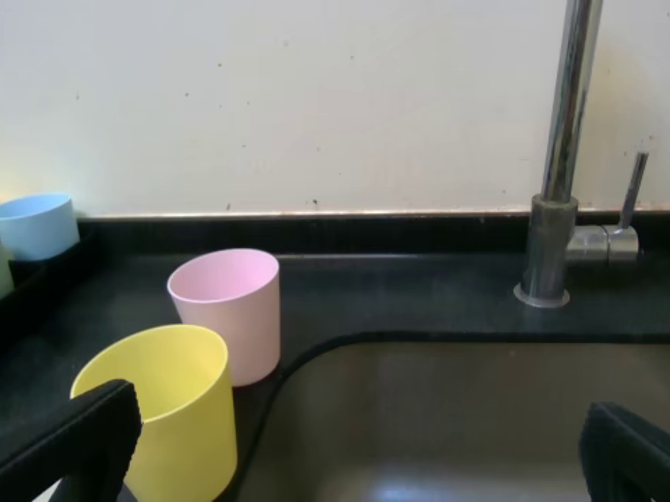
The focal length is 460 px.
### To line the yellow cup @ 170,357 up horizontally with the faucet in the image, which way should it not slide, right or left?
Left

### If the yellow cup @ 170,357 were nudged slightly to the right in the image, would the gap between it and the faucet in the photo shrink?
Yes

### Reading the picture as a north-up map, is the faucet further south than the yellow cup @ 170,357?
No

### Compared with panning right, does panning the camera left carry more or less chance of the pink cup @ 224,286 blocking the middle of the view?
More

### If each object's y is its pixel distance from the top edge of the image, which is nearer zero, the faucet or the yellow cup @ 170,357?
The faucet

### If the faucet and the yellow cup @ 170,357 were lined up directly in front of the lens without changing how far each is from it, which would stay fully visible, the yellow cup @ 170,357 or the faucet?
The yellow cup

